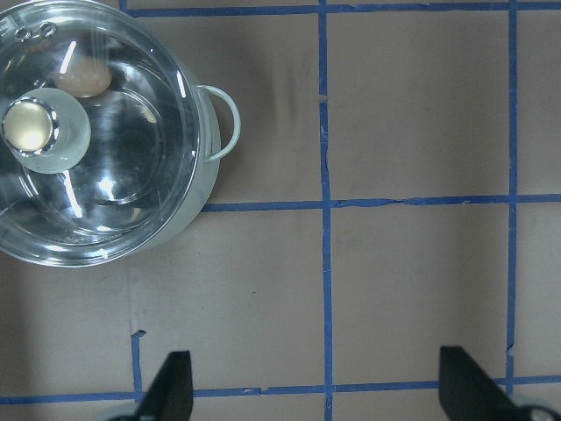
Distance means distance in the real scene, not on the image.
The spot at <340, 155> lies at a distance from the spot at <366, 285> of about 16.7 cm.
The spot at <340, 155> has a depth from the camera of 50.3 cm.
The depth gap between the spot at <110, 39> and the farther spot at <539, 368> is 13.9 cm.
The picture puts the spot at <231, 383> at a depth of 52.0 cm.
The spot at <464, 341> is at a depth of 52.2 cm.
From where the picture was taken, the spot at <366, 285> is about 51.5 cm away.
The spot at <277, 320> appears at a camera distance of 51.5 cm.
